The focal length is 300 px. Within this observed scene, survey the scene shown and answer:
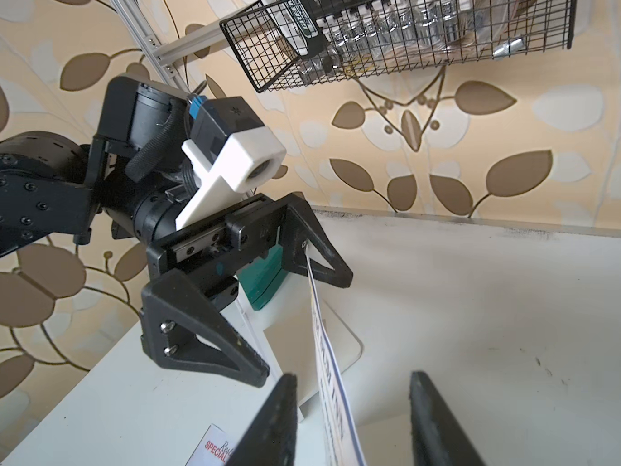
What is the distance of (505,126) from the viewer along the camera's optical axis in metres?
0.422

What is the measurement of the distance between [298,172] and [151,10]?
44.9cm

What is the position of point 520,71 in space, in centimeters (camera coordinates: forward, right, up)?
(36.6, 28.3, 20.3)

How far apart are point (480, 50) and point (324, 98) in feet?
1.218

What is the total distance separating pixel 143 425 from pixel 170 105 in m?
0.525

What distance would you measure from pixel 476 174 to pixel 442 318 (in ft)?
0.794

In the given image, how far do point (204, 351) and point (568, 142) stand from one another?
507mm

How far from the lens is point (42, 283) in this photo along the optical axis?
2.318ft

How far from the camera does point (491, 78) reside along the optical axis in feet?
1.285

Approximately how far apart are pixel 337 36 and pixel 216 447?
1.776ft

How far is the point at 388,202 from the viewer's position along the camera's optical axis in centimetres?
66.3

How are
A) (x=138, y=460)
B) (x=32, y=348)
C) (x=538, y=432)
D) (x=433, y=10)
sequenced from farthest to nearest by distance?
1. (x=32, y=348)
2. (x=138, y=460)
3. (x=538, y=432)
4. (x=433, y=10)

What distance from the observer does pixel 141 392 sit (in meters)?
0.618

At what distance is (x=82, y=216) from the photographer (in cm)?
25.2

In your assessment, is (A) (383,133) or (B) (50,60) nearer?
(A) (383,133)

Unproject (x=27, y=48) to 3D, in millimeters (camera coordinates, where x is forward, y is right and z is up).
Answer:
(635, -528, 327)

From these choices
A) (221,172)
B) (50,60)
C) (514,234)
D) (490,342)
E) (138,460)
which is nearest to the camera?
(221,172)

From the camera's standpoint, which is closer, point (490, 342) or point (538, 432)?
point (538, 432)

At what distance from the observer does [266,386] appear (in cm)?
49.9

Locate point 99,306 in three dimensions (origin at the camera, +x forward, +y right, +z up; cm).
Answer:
(78.2, -47.8, -15.5)

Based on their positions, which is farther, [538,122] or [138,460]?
[138,460]

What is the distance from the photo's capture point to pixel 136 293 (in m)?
0.836

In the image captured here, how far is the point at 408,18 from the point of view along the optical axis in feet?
0.891
